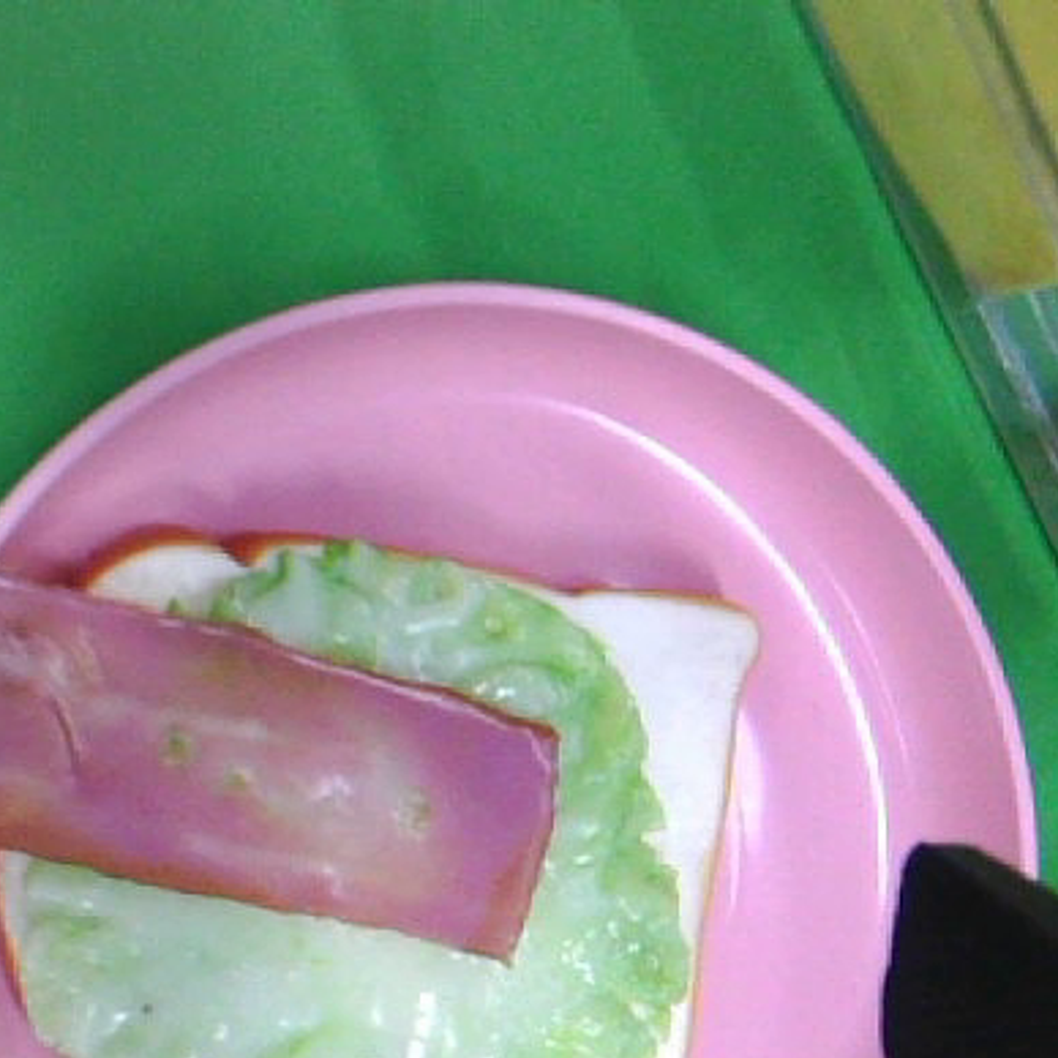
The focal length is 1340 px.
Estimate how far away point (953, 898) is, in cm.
10.9
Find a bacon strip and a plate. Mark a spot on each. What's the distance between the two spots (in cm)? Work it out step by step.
Bacon strip: pixel (173, 751), depth ≈ 21.9 cm
Plate: pixel (841, 573), depth ≈ 26.1 cm
Offset in the image plane ≈ 12.7 cm
Depth offset = 26.1 − 21.9 = 4.2 cm
Distance = √(offset in the image plane² + depth offset²) = √(12.7² + 4.2²) = 13.4 cm
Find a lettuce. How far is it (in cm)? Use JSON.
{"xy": [377, 1048], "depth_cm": 23.2}
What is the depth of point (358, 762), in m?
0.225
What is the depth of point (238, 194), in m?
0.259
